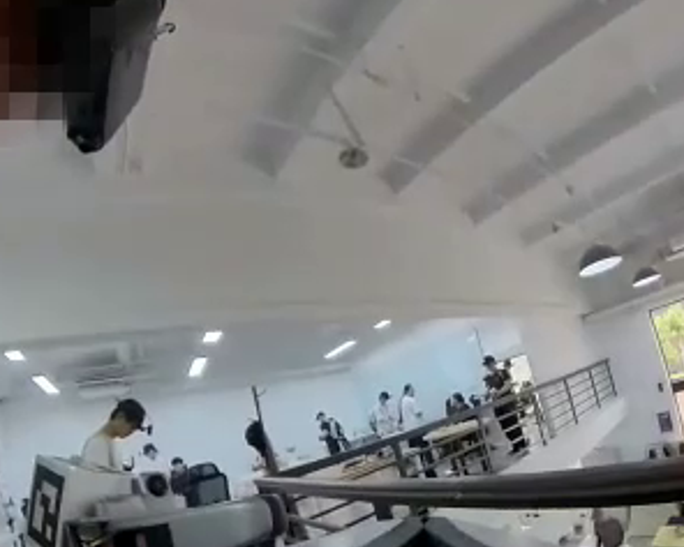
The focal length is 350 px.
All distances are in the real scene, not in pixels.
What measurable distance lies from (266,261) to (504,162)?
234.6cm

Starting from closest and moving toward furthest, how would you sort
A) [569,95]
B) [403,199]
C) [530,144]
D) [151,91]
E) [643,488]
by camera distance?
[643,488]
[151,91]
[569,95]
[530,144]
[403,199]

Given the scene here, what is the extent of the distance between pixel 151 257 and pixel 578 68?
3371 millimetres

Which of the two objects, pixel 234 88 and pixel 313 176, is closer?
pixel 234 88

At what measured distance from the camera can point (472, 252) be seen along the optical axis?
12.120 ft

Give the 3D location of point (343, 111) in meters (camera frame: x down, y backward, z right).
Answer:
(-1.117, -2.433, -0.021)

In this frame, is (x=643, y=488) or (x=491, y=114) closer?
(x=643, y=488)

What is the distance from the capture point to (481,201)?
3.665 metres

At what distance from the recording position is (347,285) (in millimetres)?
3037

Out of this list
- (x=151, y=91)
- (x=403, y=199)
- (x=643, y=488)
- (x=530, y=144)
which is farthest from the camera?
(x=403, y=199)

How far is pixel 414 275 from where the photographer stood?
3.332 metres

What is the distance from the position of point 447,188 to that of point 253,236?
1.906m

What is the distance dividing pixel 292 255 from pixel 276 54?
143.4 centimetres

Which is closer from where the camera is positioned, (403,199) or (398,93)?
(398,93)

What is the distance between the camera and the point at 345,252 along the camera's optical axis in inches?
122.32

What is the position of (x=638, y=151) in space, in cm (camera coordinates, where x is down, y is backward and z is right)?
(-142.6, -274.8, 285.5)

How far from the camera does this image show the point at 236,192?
2.791 meters

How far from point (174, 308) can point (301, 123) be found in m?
1.550

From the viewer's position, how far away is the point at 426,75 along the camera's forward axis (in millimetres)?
2376

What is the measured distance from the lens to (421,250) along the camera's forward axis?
3448mm

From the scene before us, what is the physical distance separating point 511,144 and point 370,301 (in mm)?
1919

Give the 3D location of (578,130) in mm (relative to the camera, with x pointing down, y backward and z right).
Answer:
(-1443, -2747, 2073)

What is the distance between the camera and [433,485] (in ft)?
2.554
